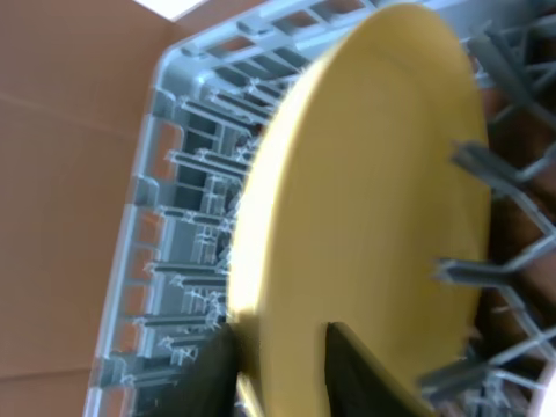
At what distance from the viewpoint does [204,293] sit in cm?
38.7

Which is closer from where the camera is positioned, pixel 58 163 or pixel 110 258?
pixel 58 163

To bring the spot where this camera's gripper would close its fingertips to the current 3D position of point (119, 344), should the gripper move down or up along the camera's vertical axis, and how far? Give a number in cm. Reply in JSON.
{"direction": "down", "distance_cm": 10.1}

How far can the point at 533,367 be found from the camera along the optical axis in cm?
19.8

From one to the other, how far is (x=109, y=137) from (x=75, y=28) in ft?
0.507

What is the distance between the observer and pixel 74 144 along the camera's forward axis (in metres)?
0.526

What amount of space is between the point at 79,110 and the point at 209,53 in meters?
0.271

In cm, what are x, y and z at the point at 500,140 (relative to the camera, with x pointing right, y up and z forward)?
(13.6, 4.1, 23.0)

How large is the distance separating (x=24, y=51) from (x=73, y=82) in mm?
64

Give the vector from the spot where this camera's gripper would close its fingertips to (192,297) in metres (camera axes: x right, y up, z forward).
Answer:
(-0.087, -0.058, 0.293)

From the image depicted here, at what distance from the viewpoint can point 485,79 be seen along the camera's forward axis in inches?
9.10

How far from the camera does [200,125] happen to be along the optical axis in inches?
16.81

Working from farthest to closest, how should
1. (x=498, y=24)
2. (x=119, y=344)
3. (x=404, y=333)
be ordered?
(x=119, y=344) → (x=498, y=24) → (x=404, y=333)

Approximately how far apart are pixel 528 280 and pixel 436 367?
0.259ft

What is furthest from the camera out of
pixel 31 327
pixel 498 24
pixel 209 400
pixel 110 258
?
pixel 110 258

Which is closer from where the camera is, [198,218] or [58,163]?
[198,218]

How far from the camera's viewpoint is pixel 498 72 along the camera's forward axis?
19.1cm

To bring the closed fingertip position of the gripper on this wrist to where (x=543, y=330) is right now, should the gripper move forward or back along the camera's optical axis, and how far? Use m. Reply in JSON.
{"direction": "forward", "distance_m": 0.095}

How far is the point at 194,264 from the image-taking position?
0.386 metres

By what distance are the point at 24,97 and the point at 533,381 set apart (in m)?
0.593

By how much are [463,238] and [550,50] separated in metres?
0.122

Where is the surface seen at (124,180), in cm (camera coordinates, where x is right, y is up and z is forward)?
(-23.5, 4.3, 57.3)

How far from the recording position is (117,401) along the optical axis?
1.203 ft

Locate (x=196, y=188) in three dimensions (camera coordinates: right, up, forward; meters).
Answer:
(-0.088, 0.022, 0.407)

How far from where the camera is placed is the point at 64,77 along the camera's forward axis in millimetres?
513

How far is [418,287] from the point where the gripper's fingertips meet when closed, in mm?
106

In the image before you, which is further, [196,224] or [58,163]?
[58,163]
